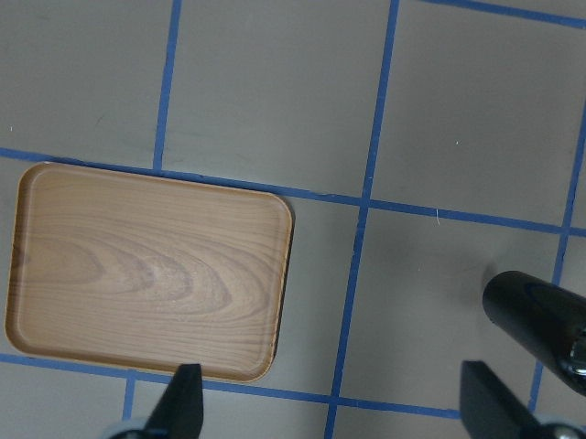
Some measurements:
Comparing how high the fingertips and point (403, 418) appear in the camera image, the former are higher.
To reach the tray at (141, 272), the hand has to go left.
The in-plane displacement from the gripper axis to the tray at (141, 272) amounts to 7.6 in to the left and 1.5 in down.
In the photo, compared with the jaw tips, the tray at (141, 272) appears higher.
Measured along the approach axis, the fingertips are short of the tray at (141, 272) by 13.0 in.
